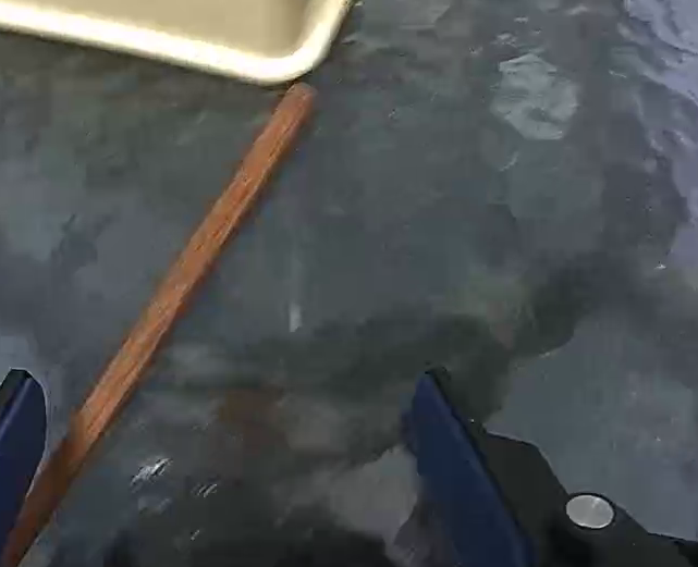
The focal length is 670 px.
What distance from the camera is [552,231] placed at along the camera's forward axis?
15.4 centimetres

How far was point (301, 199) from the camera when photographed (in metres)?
0.155

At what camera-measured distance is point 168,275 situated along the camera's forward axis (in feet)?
0.474

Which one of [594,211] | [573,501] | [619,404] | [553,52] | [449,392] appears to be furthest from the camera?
[553,52]

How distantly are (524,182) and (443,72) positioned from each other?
3.9 centimetres

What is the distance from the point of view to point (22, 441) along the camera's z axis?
0.099 meters

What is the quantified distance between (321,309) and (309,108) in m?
0.055

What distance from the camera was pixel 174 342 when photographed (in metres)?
0.138

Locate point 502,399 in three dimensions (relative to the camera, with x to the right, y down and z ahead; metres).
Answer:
(0.032, 0.024, 0.136)

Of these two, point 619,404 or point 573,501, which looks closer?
point 573,501

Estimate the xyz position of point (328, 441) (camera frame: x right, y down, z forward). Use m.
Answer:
(-0.003, 0.031, 0.131)

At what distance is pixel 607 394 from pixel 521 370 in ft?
0.068

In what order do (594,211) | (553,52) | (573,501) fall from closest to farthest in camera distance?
(573,501) → (594,211) → (553,52)

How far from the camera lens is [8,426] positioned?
0.094m

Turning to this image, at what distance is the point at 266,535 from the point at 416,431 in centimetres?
3.5

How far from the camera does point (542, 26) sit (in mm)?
185

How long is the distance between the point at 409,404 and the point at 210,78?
0.099m

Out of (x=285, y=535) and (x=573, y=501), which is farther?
(x=285, y=535)

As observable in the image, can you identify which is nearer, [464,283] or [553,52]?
[464,283]

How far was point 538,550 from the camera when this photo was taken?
80 mm

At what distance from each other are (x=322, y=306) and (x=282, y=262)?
1.4cm

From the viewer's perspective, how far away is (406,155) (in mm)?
162

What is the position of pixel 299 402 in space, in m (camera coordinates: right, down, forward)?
(-0.009, 0.024, 0.134)
